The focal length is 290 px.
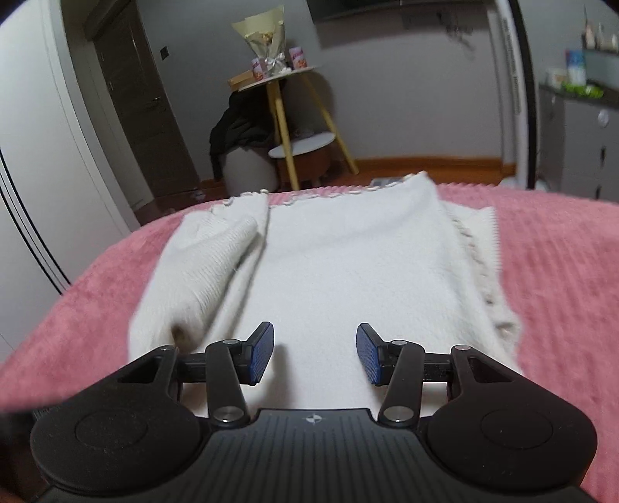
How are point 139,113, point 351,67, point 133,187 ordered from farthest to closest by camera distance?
point 133,187, point 139,113, point 351,67

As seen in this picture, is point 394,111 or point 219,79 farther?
point 219,79

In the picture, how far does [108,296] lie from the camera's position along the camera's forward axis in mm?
327

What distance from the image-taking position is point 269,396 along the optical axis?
5.85 inches

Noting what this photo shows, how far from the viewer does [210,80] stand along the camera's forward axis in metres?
1.700

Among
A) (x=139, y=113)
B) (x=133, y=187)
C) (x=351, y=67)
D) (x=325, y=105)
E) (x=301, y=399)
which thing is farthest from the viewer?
(x=133, y=187)

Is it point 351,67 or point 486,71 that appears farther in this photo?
point 351,67

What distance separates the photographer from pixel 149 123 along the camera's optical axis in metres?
2.187

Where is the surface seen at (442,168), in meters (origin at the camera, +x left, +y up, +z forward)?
(-0.744, 0.537, 1.502)

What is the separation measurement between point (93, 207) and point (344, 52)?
1.511 meters

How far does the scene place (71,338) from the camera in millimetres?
278

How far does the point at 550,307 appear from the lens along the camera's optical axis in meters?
0.148

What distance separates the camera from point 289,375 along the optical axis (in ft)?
0.513

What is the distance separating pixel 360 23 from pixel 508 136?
98.5 centimetres

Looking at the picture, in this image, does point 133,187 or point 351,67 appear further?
point 133,187

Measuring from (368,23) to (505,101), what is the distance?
81.7cm

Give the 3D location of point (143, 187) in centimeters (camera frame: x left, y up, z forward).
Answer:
(192.6, 82.7, 278.4)

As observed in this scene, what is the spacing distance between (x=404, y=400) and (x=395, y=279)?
0.450 ft

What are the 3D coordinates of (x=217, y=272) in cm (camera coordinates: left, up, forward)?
(7.5, -0.9, 21.7)

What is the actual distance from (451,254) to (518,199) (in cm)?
14.5

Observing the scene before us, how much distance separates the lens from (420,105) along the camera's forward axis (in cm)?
134.0

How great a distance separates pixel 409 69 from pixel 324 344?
1.579 meters

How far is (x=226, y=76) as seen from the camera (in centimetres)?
164.2
